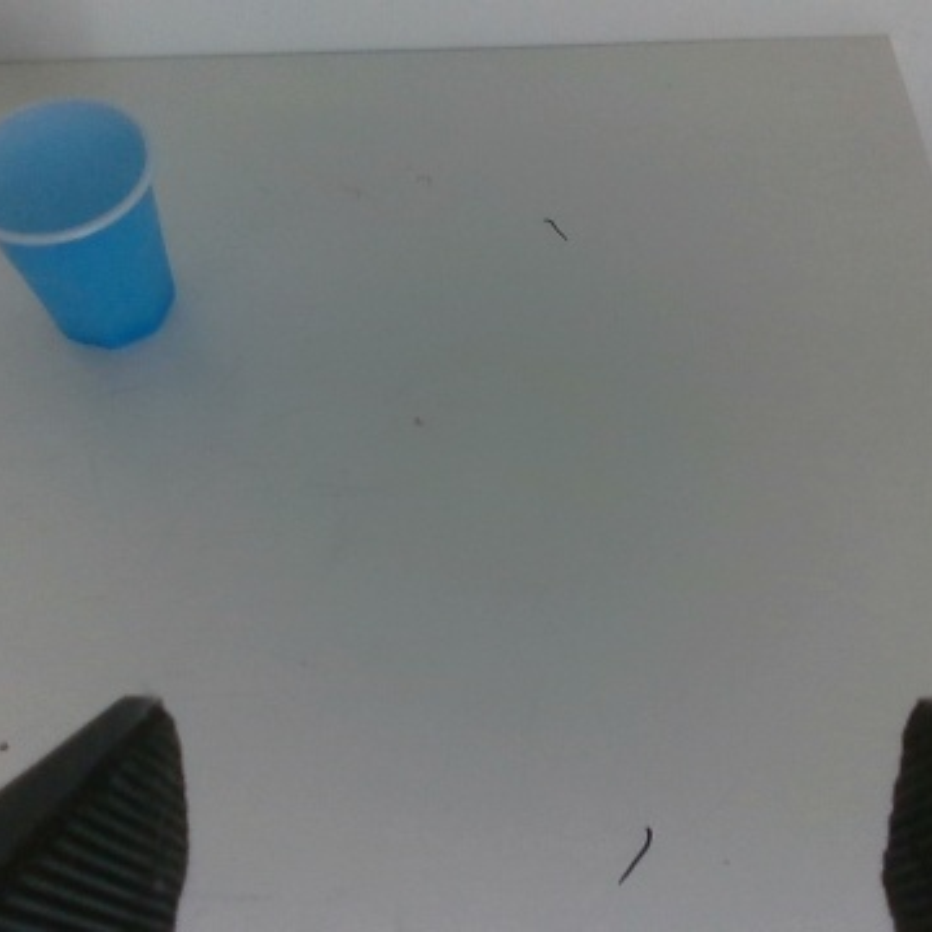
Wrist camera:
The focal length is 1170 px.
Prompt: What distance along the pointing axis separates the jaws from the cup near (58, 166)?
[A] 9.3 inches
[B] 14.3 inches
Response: B

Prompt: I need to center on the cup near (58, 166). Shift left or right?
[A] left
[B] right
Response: A

